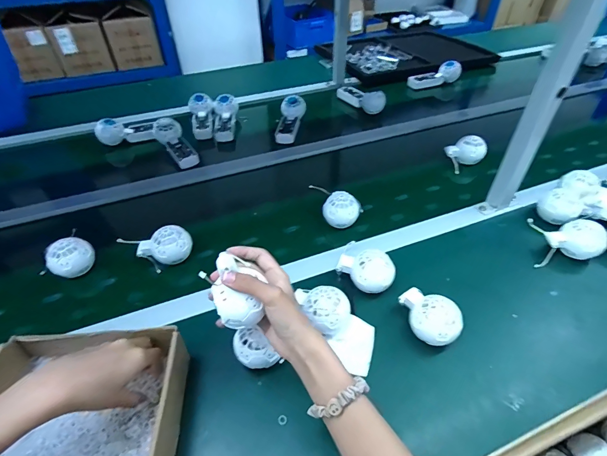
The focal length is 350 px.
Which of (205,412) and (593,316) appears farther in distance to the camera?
(593,316)

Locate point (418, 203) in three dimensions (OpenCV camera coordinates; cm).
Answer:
(22.9, -4.9, 69.5)

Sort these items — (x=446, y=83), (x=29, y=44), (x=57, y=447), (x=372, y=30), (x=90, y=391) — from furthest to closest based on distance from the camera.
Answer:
1. (x=372, y=30)
2. (x=29, y=44)
3. (x=446, y=83)
4. (x=57, y=447)
5. (x=90, y=391)

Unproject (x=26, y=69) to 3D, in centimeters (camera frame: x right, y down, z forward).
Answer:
(-152.6, -87.0, 192.0)

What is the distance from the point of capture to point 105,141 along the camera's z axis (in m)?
0.869

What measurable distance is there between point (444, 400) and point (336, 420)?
6.44 inches

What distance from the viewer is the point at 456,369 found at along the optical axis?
44.9 cm

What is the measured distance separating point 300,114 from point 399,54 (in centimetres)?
56.2

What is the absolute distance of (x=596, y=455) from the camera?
1.751 feet

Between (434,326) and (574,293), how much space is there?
0.254 m

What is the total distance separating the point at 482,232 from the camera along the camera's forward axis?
59.9cm

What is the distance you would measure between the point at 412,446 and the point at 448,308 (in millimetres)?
166

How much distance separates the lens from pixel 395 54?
4.037 ft

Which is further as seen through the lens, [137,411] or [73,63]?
[73,63]

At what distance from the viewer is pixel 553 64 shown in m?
0.487

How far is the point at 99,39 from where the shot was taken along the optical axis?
2.143m

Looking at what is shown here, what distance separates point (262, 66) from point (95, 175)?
1164 millimetres

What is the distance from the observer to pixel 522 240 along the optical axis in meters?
0.583

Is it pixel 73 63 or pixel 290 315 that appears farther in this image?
pixel 73 63

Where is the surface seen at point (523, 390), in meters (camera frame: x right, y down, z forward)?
(0.270, 0.199, 0.428)

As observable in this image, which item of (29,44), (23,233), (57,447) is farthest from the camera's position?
(29,44)

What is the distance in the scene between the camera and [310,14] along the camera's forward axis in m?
2.346

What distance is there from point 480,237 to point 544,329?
16.8 centimetres
